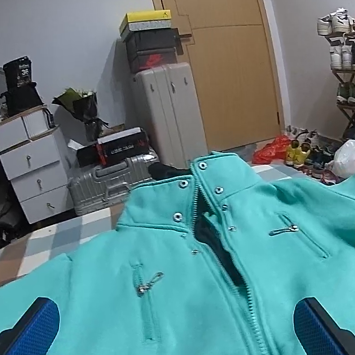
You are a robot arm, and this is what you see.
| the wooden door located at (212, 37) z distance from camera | 1.76 m |
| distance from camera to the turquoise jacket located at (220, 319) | 0.21 m |
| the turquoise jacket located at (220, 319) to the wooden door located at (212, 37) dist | 1.91 m |
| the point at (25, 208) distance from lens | 1.29 m |
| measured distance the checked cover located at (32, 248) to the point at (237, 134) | 1.80 m |
